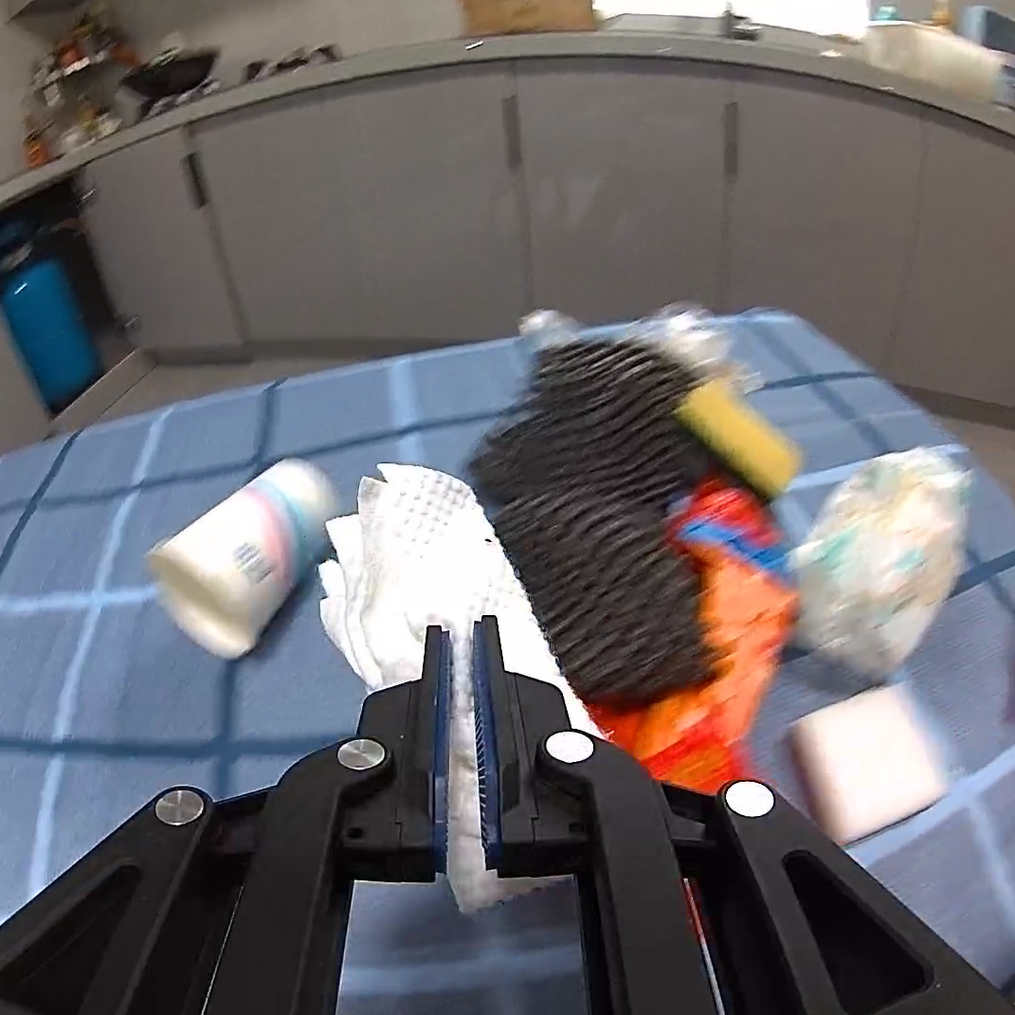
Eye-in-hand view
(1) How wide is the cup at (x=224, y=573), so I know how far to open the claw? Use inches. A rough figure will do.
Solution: 2
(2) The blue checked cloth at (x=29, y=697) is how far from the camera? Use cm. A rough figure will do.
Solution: 26
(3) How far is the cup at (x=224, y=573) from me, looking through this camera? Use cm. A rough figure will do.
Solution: 25
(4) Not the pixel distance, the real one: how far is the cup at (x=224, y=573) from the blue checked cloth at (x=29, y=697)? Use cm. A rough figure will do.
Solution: 16
